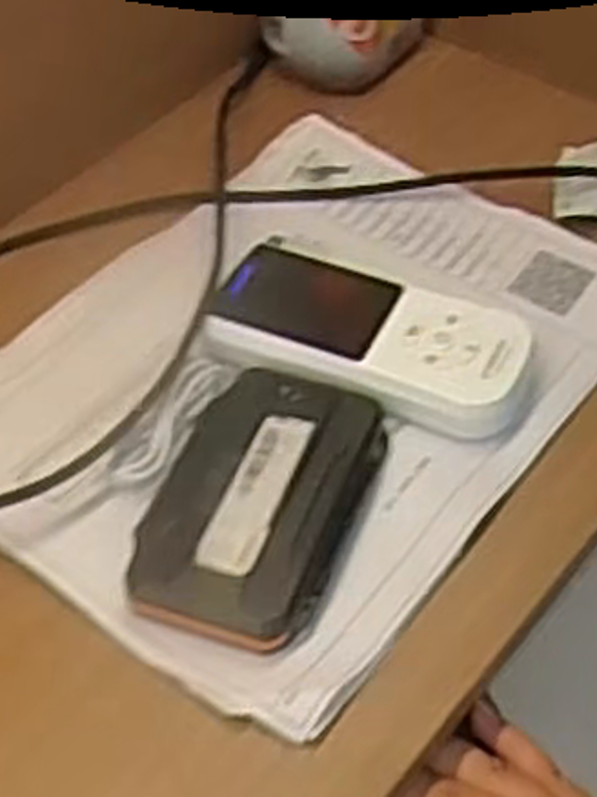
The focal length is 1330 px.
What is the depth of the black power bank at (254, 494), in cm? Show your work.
Endpoints: (311, 382), (198, 634)
Physical span ≈ 11.1 cm
Apparent span = √((311 − 198)² + (634 − 382)²) = 276 px
Distance from the camera = focal length × physical span / apparent span = 1330 × 11.1 / 276 = 53.5 cm
